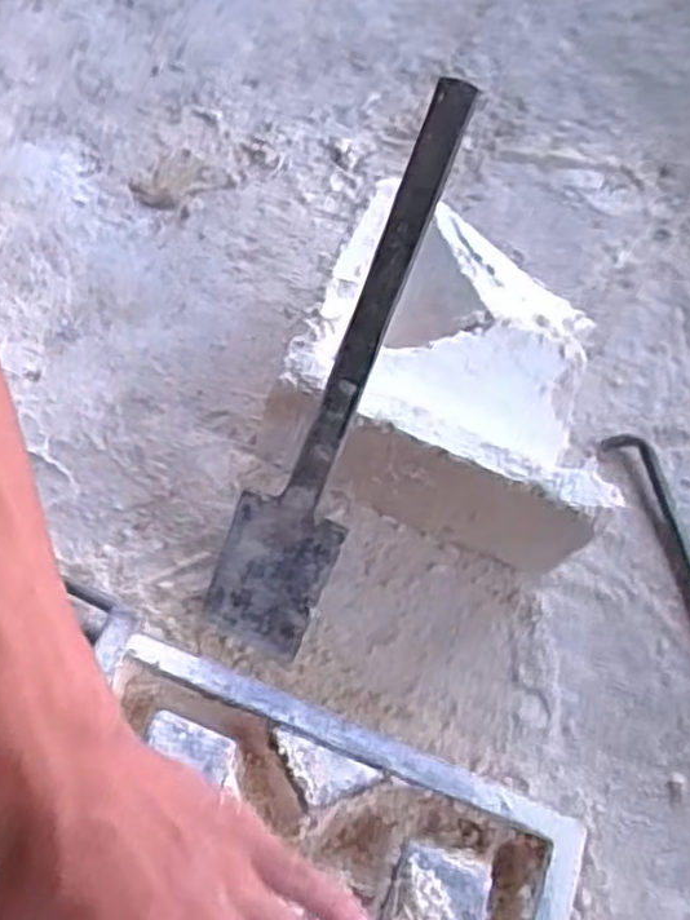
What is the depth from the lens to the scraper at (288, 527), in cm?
46.5
